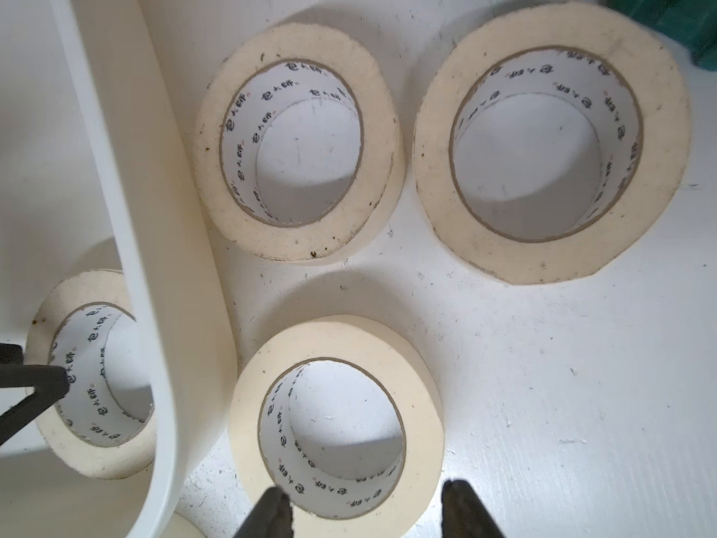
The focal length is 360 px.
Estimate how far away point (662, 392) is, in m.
0.189
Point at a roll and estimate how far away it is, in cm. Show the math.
Position in the image: (573, 51)
Endpoints: (437, 75), (663, 209)
Size in pixels = √((663 − 437)² + (209 − 75)²) = 263 px
Physical size ≈ 11.5 cm
Distance from the camera = focal length × physical size ÷ size in pixels = 360 × 11.5 ÷ 263 = 15.7 cm
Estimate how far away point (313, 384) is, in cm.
22.9
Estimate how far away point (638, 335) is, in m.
0.190
